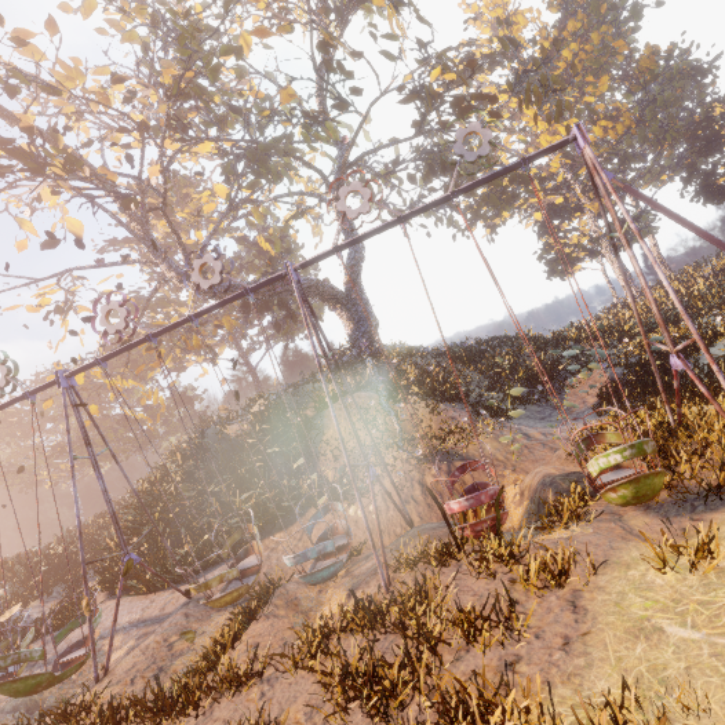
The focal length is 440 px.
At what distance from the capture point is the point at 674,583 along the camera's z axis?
183 inches

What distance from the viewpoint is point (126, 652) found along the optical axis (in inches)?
421

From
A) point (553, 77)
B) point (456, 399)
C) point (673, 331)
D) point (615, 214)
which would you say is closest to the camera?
point (615, 214)

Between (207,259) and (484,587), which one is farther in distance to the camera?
(207,259)

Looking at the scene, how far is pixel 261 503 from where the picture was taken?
1485 cm

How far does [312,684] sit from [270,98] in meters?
22.1

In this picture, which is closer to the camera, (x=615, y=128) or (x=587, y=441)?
(x=587, y=441)

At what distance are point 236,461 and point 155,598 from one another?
194 inches

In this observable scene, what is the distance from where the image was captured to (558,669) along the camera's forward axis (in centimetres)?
420

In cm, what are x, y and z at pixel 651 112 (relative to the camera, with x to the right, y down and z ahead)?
(2448, -2115, 3580)

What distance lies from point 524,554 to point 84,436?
9644 millimetres

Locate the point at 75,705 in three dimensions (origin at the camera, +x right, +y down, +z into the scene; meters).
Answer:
(-4.75, 5.70, 7.68)

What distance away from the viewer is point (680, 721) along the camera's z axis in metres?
3.21

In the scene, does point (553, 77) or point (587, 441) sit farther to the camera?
point (553, 77)

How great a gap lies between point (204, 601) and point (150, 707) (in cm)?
290

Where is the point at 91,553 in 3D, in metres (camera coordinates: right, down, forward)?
(-13.91, 9.87, 23.72)

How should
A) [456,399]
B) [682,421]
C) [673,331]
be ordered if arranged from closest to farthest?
[682,421], [456,399], [673,331]

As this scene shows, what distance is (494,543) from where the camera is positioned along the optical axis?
21.9ft

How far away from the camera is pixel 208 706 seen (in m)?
6.19

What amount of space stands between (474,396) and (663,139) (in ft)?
127

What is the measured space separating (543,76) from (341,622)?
2535 cm

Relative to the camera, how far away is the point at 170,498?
17424 mm

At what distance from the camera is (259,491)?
15.1 m
